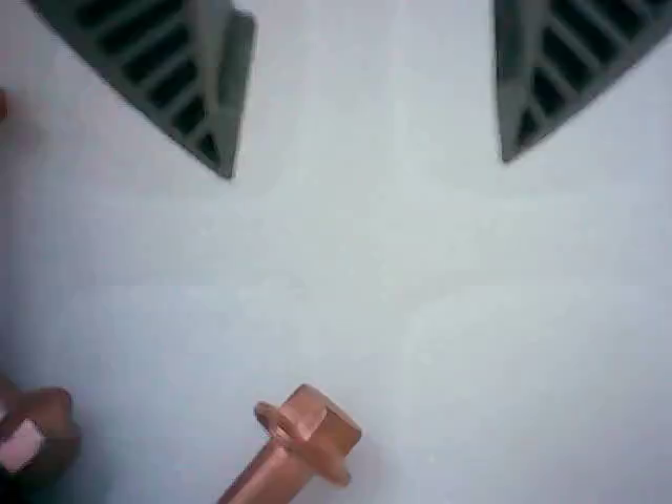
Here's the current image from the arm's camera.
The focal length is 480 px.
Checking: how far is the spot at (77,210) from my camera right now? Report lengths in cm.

19.5

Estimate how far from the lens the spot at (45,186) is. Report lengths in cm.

19.1

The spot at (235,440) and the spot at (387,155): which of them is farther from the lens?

spot at (235,440)

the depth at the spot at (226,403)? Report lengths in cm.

22.4

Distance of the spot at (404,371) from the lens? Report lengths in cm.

21.9

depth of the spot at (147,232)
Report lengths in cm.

19.8

